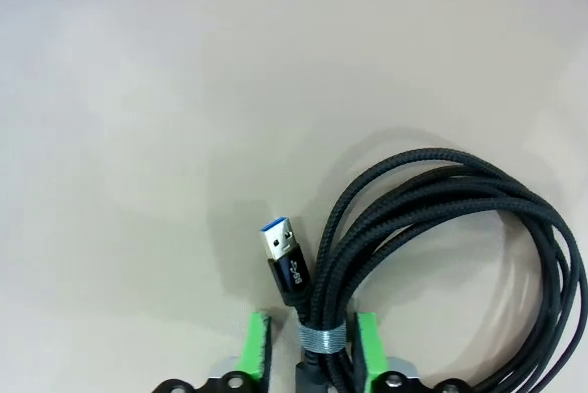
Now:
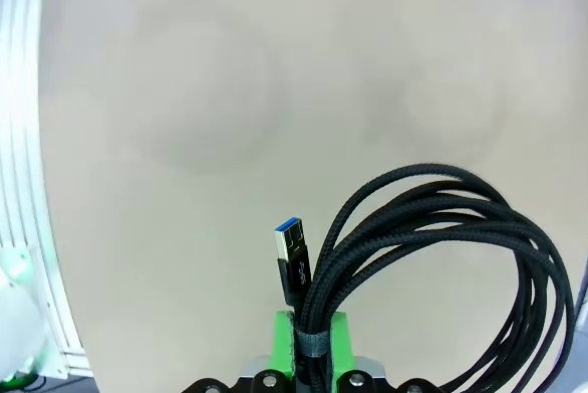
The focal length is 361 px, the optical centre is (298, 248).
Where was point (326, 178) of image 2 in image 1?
out of view
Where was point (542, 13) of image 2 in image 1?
out of view
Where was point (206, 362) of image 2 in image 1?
[52, 312]
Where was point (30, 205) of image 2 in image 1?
out of view
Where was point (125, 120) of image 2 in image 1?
out of view
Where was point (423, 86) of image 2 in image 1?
out of view
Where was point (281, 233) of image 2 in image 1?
moved
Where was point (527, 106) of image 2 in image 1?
out of view
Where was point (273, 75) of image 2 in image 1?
out of view
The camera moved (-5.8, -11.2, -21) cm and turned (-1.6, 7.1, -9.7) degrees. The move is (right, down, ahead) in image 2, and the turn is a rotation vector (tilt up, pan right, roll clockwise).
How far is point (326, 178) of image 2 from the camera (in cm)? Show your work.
In image 1: out of view, so can't triangulate
Estimated depth ~ 29.6 cm
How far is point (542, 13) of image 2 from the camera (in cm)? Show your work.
In image 1: out of view, so can't triangulate
Estimated depth ~ 24.6 cm
